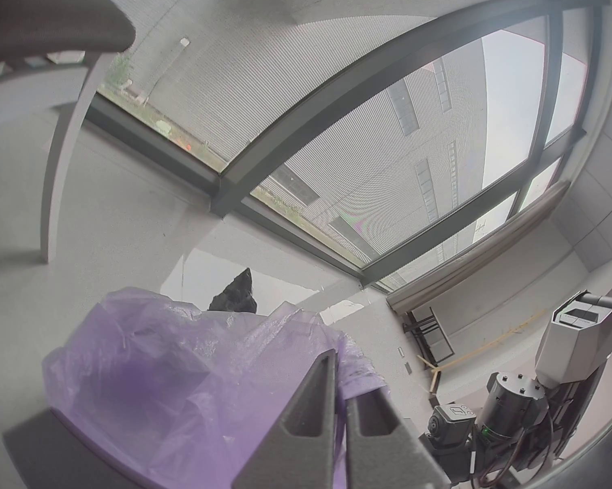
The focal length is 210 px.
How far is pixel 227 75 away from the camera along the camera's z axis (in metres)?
0.522

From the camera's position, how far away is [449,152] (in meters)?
0.941

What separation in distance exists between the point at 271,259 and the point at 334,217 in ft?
1.471

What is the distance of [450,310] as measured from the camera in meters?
2.599

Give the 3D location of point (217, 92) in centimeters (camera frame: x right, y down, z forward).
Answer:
(-29.3, -47.3, 55.4)

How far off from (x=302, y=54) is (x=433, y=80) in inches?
21.40

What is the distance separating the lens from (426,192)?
1.160 meters

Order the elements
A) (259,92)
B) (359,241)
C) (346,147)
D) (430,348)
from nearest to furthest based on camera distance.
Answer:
(259,92) → (346,147) → (359,241) → (430,348)

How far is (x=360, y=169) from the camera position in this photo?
926mm

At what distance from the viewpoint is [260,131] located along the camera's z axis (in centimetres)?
69.1

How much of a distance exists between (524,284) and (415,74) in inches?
130.34

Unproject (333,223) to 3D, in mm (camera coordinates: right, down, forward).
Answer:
(154, -118, 1180)

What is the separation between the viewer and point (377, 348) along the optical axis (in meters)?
1.335

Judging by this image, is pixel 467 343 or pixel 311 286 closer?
pixel 311 286

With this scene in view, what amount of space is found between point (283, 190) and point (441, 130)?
83.0cm

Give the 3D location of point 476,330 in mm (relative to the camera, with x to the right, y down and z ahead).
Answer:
(2410, 1265, 2286)

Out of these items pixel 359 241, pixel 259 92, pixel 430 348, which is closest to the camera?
pixel 259 92

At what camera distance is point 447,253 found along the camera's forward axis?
1968mm

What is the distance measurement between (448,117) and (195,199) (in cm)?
114.9

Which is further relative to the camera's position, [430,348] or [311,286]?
[430,348]

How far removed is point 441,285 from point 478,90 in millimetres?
2064

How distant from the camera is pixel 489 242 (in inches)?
71.57

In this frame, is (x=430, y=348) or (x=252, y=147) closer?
(x=252, y=147)
